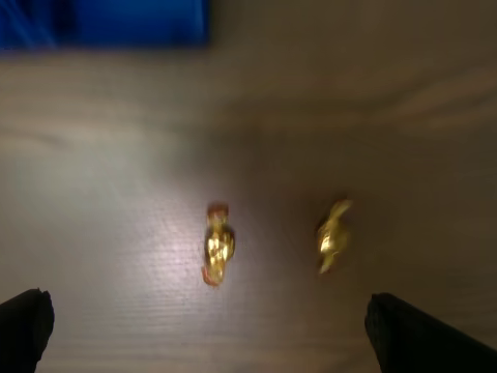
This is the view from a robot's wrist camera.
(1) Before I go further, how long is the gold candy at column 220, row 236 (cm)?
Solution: approx. 6.6 cm
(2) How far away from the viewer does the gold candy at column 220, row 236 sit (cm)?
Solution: approx. 25.8 cm
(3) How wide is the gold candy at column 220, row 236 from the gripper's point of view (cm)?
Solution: approx. 2.1 cm
